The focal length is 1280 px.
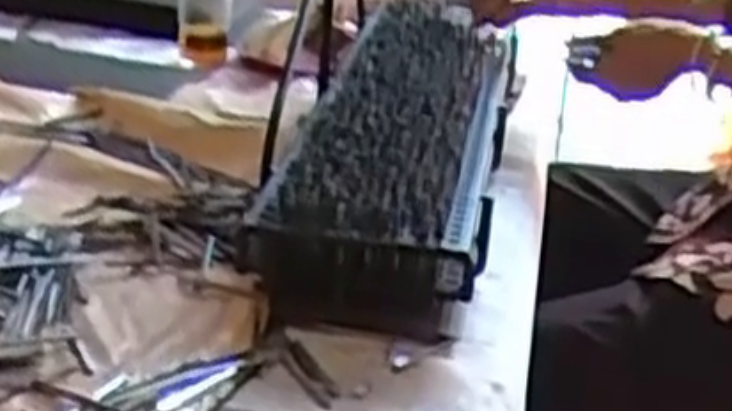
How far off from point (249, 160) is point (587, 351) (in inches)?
12.32

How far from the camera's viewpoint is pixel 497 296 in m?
0.88

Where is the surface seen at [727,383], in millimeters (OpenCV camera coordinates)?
(285, 141, 1006)

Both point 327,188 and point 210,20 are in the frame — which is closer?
point 327,188

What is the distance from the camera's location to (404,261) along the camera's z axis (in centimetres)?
80.5

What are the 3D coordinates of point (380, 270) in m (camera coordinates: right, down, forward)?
(0.009, 0.041, 0.808)

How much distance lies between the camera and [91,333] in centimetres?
78.7

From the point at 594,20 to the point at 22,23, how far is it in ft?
2.06

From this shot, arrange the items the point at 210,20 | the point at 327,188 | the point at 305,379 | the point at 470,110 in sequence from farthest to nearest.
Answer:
the point at 210,20 → the point at 470,110 → the point at 327,188 → the point at 305,379

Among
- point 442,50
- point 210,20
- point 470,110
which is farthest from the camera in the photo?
point 210,20

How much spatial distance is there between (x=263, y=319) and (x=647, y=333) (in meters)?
0.36

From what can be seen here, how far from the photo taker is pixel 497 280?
0.90 meters

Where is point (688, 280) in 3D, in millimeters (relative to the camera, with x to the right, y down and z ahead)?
(259, 61, 1023)

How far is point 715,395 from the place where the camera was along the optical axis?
1.01m

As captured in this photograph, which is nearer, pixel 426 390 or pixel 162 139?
pixel 426 390

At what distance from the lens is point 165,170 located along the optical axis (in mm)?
1017

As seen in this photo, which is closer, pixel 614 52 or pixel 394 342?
pixel 394 342

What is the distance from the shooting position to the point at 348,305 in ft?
2.71

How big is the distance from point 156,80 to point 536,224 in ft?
1.62

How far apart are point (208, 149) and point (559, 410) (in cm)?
36.3

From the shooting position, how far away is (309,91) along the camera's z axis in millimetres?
1227

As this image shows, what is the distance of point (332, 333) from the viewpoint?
2.662ft

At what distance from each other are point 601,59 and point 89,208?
1.556ft
